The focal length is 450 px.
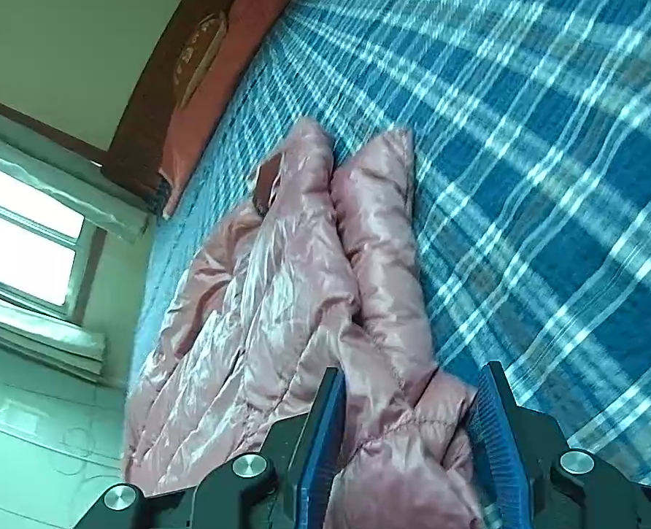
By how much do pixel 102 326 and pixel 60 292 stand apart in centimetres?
39.8

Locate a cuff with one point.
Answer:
(408,479)

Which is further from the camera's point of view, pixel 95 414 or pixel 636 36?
pixel 95 414

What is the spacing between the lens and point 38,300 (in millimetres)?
2582

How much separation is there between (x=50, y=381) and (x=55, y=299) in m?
0.541

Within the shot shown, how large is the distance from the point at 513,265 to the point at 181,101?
70.59 inches

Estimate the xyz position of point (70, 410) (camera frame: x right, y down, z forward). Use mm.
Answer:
(-1705, 913, 2482)

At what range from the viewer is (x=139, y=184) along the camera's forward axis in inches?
85.03

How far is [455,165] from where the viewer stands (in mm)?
216

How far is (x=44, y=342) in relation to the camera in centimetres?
242.2

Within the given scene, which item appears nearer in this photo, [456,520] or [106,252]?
[456,520]

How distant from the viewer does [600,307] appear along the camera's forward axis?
0.121m

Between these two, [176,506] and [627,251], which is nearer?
[176,506]

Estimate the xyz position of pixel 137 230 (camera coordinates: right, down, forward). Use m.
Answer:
(-0.960, -0.166, 2.136)

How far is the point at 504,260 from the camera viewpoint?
0.165 m

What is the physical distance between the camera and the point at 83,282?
2483mm

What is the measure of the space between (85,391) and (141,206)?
4.664 feet

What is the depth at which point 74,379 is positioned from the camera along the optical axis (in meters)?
2.683
